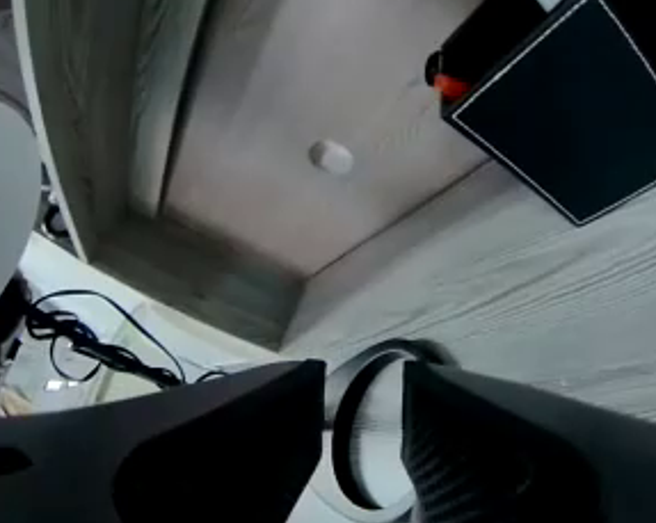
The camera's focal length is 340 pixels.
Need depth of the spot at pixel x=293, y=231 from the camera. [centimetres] Approx. 49.0 cm.
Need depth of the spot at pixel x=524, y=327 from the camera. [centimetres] Approx. 18.7 cm.
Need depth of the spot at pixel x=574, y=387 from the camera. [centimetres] Approx. 14.4 cm.
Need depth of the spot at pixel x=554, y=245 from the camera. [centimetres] Approx. 18.4 cm.
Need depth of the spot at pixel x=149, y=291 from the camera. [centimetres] Approx. 53.1 cm.
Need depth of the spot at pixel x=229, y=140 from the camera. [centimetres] Approx. 36.2 cm.
